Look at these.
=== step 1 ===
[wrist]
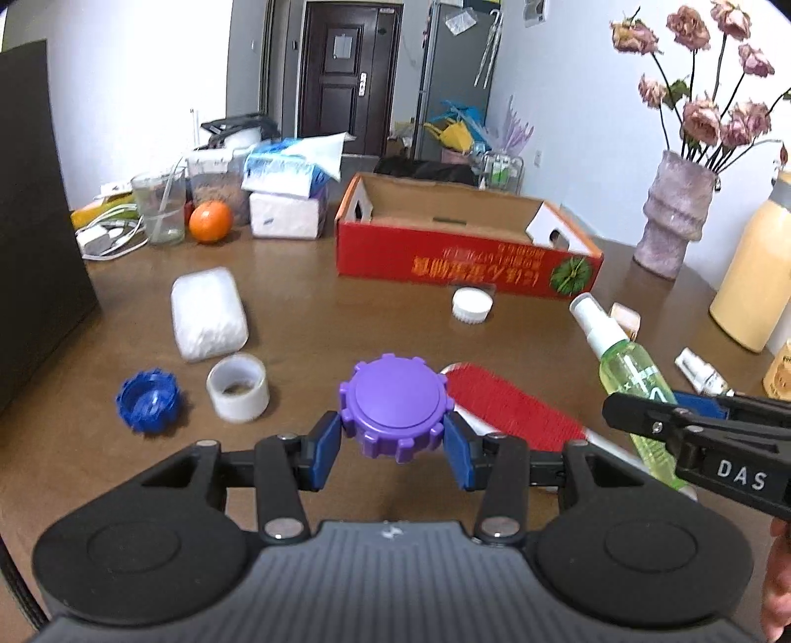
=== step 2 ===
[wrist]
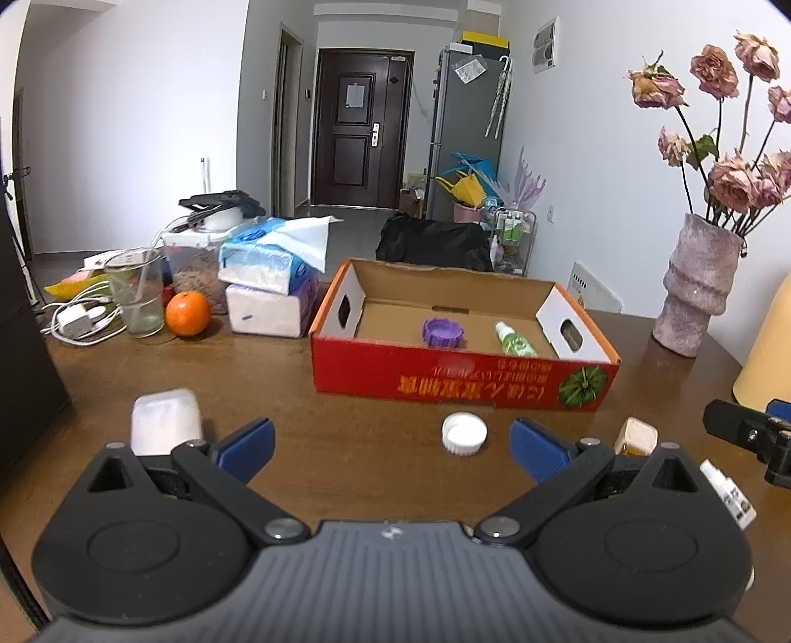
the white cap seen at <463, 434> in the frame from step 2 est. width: 0.043 m.
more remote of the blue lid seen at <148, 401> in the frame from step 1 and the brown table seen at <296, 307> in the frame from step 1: The brown table.
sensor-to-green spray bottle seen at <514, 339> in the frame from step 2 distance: 0.456 m.
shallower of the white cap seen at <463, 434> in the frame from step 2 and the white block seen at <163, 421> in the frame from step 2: The white block.
